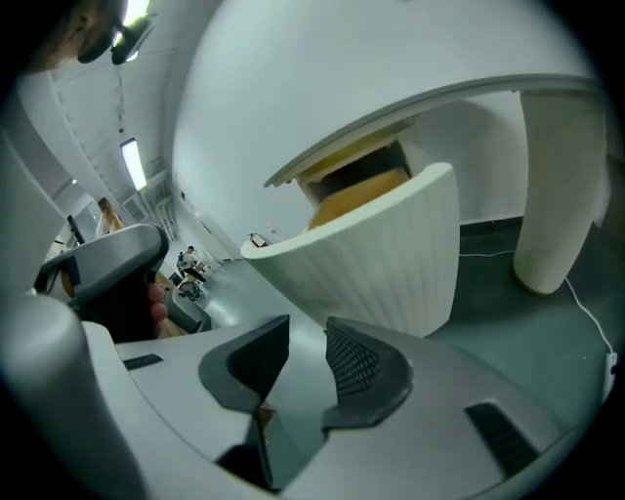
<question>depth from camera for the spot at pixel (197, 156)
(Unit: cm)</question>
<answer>133.3 centimeters</answer>
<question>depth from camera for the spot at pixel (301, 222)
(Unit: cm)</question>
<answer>131.2 centimeters</answer>
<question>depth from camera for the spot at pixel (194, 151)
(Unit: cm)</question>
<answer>129.8 centimeters</answer>
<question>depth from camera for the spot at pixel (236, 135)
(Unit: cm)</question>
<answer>93.4 centimeters</answer>
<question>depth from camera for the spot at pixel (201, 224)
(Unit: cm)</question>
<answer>287.4 centimeters</answer>
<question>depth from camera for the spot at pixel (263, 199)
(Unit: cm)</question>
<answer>134.9 centimeters</answer>
